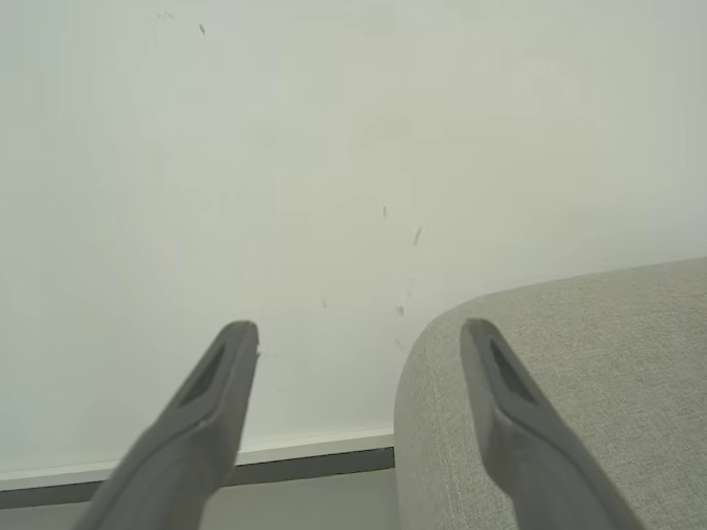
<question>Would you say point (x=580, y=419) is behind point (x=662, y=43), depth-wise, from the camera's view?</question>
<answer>No</answer>
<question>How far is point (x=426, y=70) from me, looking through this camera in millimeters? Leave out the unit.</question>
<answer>536</answer>
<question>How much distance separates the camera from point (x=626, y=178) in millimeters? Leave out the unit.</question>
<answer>556</answer>
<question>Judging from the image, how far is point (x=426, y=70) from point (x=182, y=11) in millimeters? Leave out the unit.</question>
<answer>245</answer>
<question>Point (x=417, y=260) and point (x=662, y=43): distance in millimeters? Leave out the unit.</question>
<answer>326</answer>
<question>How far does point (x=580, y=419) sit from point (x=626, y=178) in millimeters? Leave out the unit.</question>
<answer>367</answer>
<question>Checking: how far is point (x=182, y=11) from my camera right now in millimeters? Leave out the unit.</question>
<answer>535</answer>
